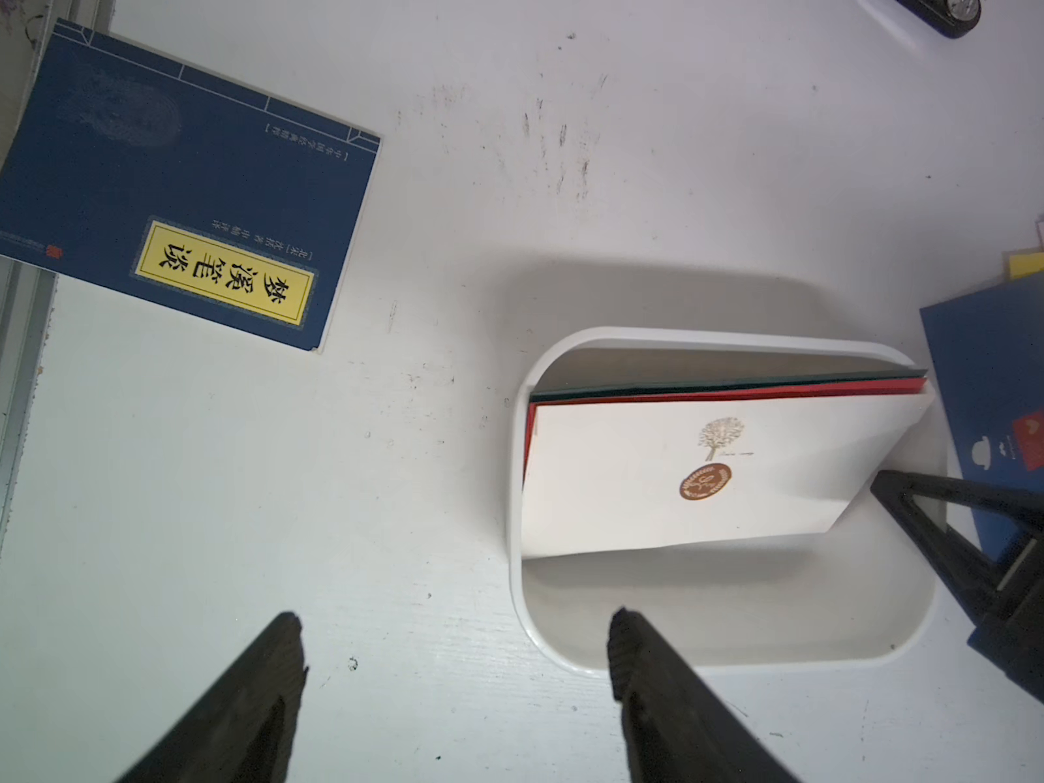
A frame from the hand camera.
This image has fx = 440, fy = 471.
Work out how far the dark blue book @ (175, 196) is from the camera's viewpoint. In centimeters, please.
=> 24.9 centimeters
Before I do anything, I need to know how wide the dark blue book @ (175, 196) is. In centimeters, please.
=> 12.9 centimeters
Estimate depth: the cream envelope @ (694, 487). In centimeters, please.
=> 24.1 centimeters
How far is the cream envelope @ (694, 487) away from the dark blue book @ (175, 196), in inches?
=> 12.9 inches
